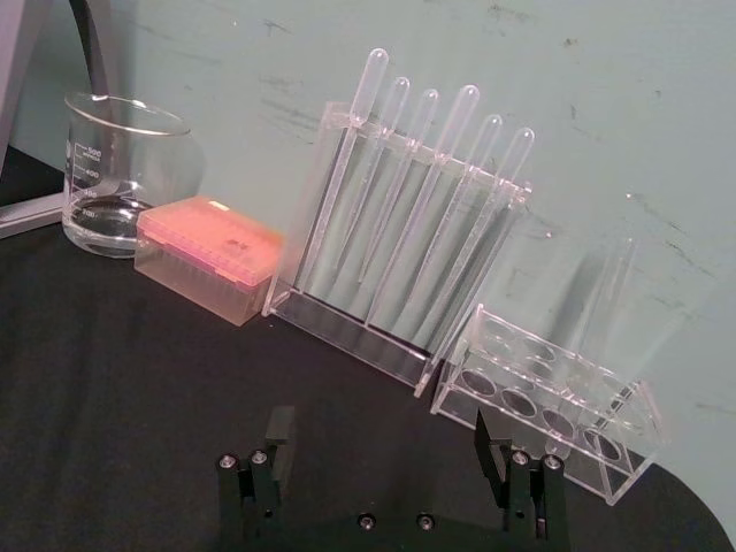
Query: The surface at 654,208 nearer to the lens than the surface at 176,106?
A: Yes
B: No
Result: A
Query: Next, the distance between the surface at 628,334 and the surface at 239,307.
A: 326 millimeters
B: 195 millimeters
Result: A
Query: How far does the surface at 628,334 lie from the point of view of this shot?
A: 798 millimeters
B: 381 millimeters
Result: B
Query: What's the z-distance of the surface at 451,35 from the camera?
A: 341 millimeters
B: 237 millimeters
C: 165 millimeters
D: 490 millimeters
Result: A
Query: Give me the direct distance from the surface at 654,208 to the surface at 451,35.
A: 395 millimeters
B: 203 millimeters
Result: B
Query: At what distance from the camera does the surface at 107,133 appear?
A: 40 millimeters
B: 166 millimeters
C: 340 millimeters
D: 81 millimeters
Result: C
